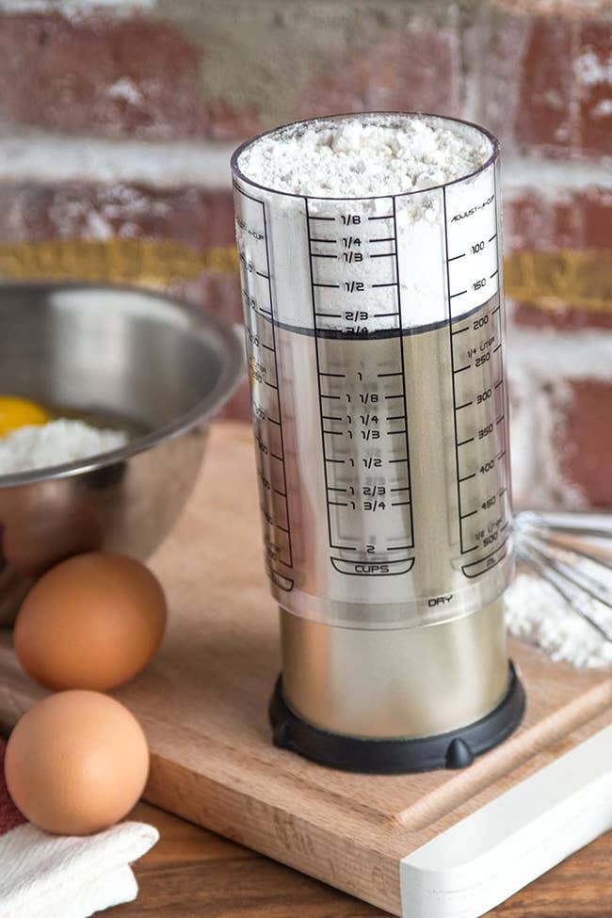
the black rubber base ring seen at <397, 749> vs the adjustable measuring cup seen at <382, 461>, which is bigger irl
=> The adjustable measuring cup.
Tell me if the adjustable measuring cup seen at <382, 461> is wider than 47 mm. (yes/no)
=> Yes.
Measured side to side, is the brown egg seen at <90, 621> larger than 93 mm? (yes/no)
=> No.
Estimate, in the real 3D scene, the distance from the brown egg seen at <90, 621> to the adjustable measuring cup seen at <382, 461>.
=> Roughly 121 mm in a straight line.
